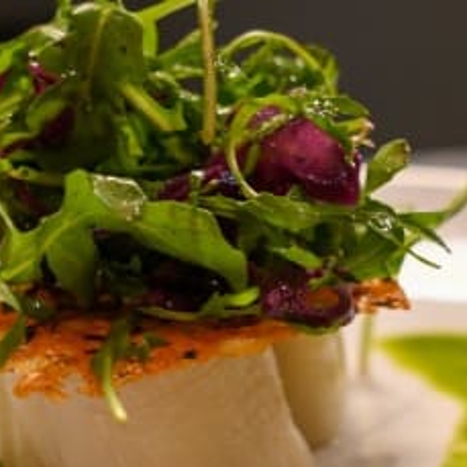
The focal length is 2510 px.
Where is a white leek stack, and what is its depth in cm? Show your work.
Position in the image: (160, 447)
Edges: (1, 455), (306, 443)
Apparent span = √((306 − 1)² + (455 − 443)²) = 305 px
Actual span ≈ 5.3 cm
Distance from the camera = focal length × actual span / apparent span = 2510 × 5.3 / 305 = 43.6 cm
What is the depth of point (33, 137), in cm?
43.2
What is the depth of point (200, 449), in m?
0.435
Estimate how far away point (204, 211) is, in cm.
41.6
